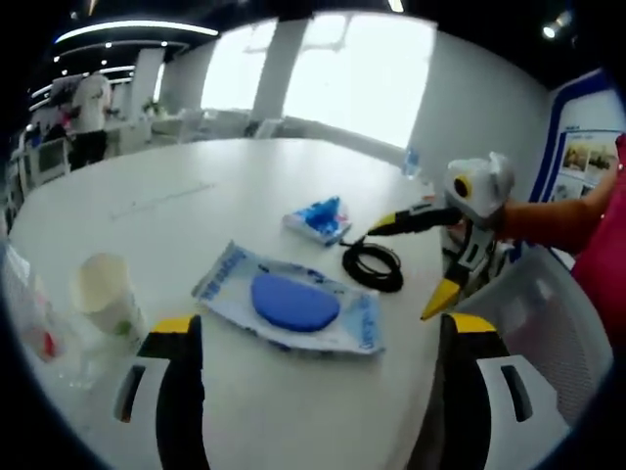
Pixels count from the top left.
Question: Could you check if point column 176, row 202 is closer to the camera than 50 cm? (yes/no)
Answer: Yes

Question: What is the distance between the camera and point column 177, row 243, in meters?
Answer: That's 0.268 m.

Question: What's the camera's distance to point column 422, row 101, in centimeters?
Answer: It's about 175.8 cm away.

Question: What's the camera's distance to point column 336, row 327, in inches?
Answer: 8.5 in from the camera.

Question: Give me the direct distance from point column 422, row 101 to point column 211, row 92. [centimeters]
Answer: About 377.5 cm apart.

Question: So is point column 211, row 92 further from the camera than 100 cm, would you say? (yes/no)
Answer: Yes

